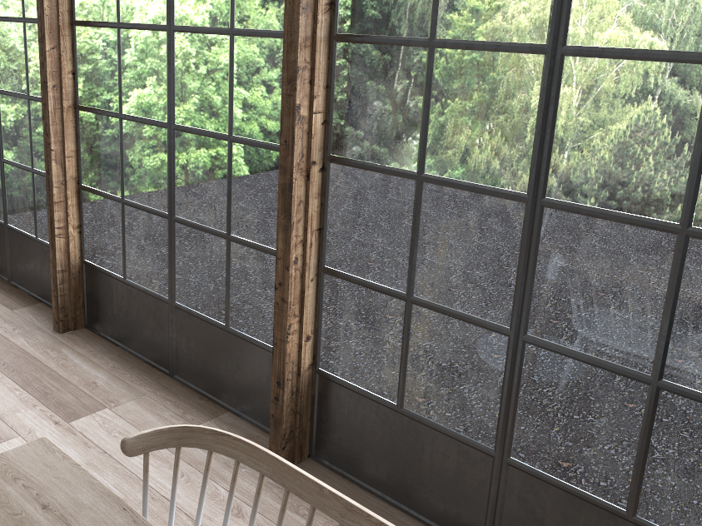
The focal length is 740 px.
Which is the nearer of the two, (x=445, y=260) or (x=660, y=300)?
(x=660, y=300)

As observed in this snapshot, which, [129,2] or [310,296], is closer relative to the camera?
[310,296]

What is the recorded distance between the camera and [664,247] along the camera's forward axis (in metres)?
2.02

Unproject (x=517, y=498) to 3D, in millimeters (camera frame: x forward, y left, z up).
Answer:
(2491, -537, -762)

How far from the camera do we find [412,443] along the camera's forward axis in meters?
2.73

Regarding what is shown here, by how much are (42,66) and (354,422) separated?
7.84 ft

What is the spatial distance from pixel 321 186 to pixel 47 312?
7.90 ft

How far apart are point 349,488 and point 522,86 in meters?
1.67

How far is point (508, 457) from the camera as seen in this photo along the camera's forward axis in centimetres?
248

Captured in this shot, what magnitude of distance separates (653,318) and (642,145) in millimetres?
469

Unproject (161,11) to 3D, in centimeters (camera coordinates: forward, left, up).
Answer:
(314, 84, 111)

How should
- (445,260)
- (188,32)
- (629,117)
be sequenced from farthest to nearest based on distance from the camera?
1. (188,32)
2. (445,260)
3. (629,117)

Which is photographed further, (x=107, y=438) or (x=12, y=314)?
(x=12, y=314)

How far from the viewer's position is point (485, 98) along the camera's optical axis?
2250mm

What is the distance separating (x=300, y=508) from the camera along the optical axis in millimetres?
2801

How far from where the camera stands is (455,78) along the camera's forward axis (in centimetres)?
230

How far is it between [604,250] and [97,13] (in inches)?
104

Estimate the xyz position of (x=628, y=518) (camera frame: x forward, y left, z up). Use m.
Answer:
(2.25, -0.80, -0.73)

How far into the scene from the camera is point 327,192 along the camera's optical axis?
274 centimetres

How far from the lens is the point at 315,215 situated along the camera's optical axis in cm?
275

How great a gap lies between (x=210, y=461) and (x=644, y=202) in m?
1.31

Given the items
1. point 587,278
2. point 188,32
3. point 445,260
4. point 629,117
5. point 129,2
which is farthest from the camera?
point 129,2

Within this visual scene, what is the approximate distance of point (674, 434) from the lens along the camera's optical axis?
2.12m
